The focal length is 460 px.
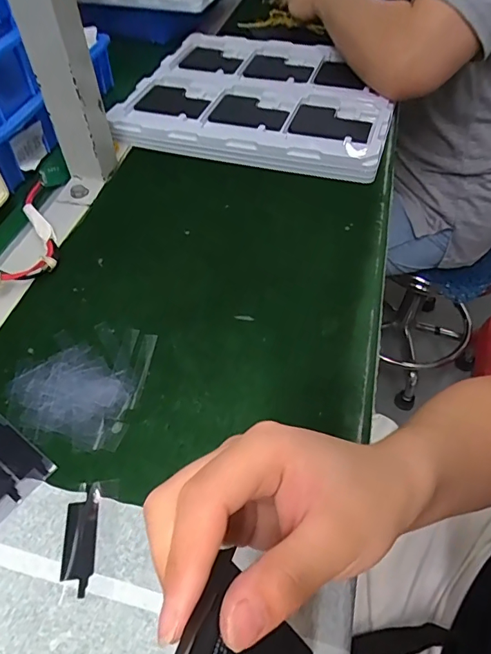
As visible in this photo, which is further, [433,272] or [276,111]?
[433,272]

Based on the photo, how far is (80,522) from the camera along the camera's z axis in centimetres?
28.2

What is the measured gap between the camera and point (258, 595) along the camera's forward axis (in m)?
0.143

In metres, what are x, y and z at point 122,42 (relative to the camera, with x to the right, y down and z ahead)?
(-0.196, -0.452, 0.731)

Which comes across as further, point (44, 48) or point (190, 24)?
point (190, 24)

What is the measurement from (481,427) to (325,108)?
0.416m

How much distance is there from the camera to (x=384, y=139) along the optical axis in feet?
1.627

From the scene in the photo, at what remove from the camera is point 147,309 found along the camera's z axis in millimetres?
383

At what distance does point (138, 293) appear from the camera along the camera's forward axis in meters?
0.395

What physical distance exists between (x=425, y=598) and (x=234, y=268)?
0.347 metres

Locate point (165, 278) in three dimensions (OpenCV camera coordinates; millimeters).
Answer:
(-71, -43, 406)

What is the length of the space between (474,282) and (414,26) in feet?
1.559

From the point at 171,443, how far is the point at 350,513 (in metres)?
0.170

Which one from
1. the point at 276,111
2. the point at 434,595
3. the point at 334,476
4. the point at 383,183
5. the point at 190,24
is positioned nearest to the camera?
the point at 334,476

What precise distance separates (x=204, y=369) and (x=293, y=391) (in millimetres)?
69

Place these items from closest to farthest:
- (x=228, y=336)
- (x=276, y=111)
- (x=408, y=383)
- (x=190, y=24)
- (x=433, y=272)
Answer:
(x=228, y=336) < (x=276, y=111) < (x=190, y=24) < (x=433, y=272) < (x=408, y=383)

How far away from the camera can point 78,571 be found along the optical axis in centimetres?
26.4

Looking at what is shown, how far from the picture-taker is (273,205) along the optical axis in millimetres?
473

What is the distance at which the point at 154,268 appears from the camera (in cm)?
41.6

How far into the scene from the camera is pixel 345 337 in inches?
14.10

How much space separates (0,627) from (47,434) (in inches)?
4.40

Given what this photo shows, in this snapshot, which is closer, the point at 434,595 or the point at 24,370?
the point at 24,370

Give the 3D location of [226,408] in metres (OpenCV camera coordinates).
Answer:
(-0.013, 0.057, 0.325)
